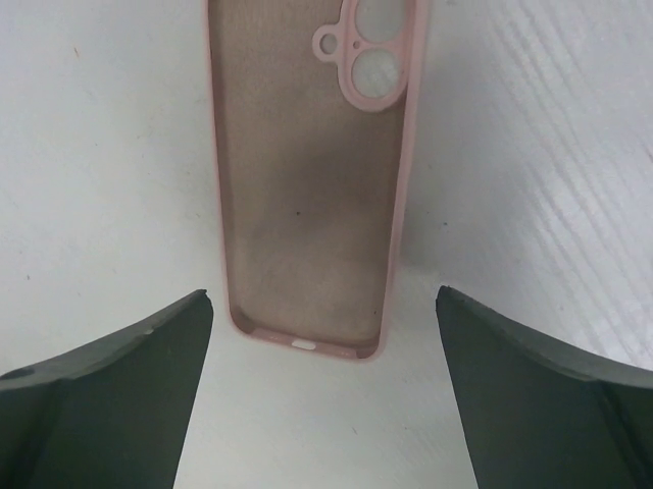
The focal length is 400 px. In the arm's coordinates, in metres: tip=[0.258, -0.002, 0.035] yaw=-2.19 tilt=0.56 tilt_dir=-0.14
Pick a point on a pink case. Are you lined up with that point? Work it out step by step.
Pink case: at (316, 153)
Spot straight below the gripper: (340, 270)
Error right in the image: about -0.010 m
Error up in the image: about 0.050 m
Image right, in the arm's axes = (cos(yaw), sin(yaw)) = (cos(-2.19), sin(-2.19)) = (-0.580, -0.814)
Image up, in the arm's axes = (-sin(yaw), cos(yaw)) = (0.814, -0.580)
Move = error right * image right + error up * image up = -0.010 * (-0.580, -0.814) + 0.050 * (0.814, -0.580) = (0.046, -0.021) m
Goal = tip + move = (0.258, -0.002) + (0.046, -0.021) = (0.304, -0.023) m
Distance to move = sqrt(0.046^2 + (-0.021)^2) = 0.051 m
Lined up (within 0.02 m)? 0.051 >= 0.02, so no
